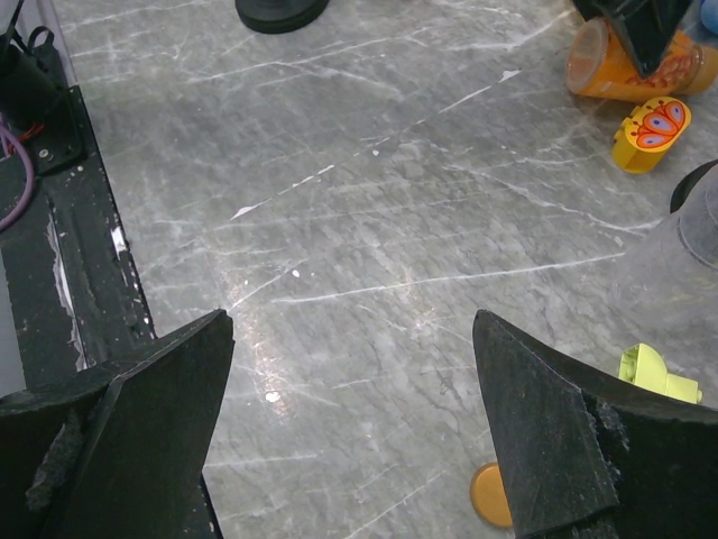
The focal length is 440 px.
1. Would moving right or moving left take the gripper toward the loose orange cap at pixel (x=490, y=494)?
Right
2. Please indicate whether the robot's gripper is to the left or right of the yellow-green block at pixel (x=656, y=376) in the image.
Left
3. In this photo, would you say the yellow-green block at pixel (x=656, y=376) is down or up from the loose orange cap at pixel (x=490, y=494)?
Up
